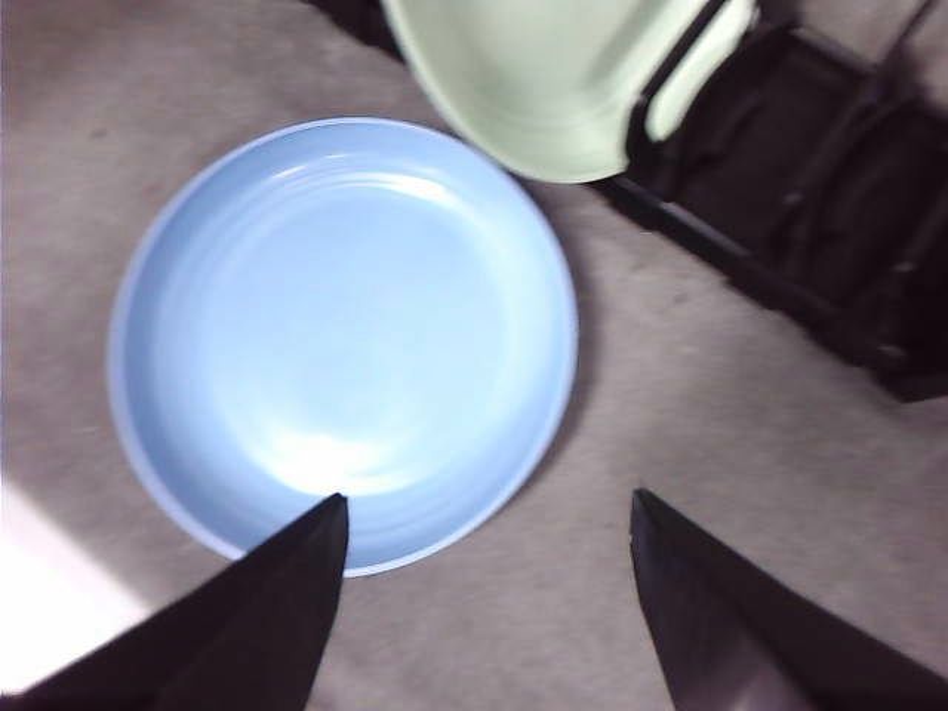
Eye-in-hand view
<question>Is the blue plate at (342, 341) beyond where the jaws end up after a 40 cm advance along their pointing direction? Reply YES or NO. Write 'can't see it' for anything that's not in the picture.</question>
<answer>NO</answer>
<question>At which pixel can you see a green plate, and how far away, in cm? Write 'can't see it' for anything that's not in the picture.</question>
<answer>(548, 76), 28.2 cm</answer>
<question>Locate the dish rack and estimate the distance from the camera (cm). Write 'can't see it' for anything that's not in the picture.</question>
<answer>(830, 222), 28.9 cm</answer>
